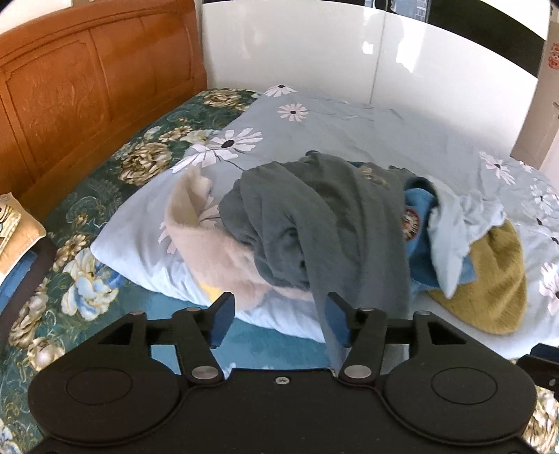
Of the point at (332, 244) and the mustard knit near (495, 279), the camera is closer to the point at (332, 244).
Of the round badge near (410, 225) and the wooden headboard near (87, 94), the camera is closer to the round badge.
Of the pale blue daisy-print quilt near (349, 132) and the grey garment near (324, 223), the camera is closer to the grey garment.
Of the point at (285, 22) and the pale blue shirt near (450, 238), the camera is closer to the pale blue shirt near (450, 238).
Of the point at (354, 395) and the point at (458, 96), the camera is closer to the point at (354, 395).
